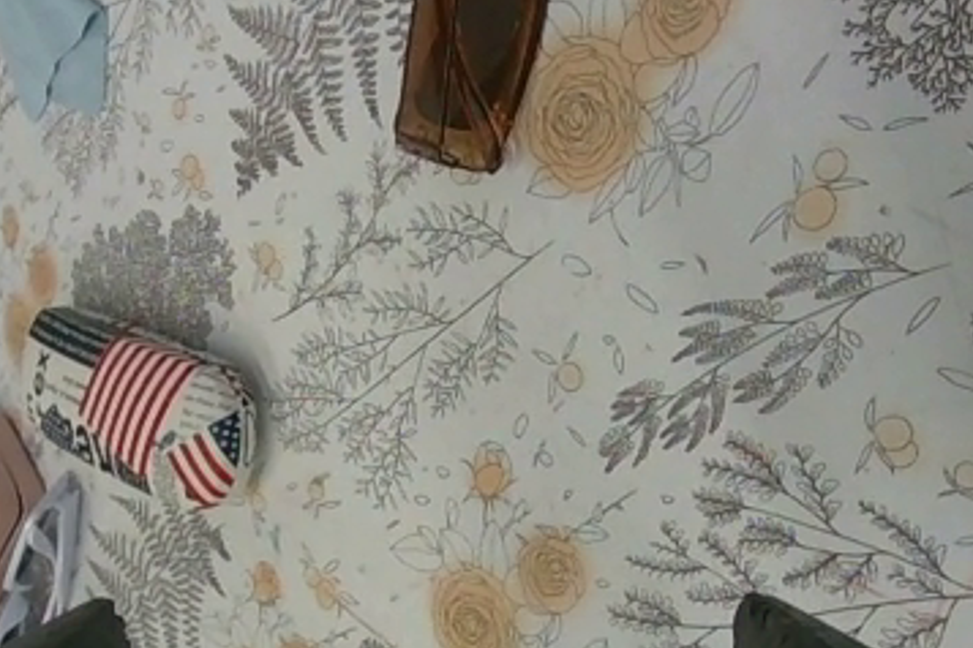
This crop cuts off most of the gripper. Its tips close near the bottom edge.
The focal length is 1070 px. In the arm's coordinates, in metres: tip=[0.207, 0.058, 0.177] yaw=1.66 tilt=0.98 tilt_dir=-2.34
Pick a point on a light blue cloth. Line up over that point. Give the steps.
Light blue cloth: pixel (50, 25)
Spot straight below the gripper: (894, 467)
Offset right in the picture ≈ -0.385 m
Offset up in the picture ≈ 0.163 m
Picture right, in the arm's axes = (cos(yaw), sin(yaw)) = (cos(1.66), sin(1.66)) = (-0.089, 0.996)
Picture up, in the arm's axes = (-sin(yaw), cos(yaw)) = (-0.996, -0.089)
Move = offset right * picture right + offset up * picture up = -0.385 * (-0.089, 0.996) + 0.163 * (-0.996, -0.089) = (-0.128, -0.398) m
New position = tip + move = (0.207, 0.058) + (-0.128, -0.398) = (0.079, -0.340) m
Distance to move = sqrt((-0.128)^2 + (-0.398)^2) = 0.418 m
Lined up already (within 0.02 m)? 0.418 >= 0.02, so no
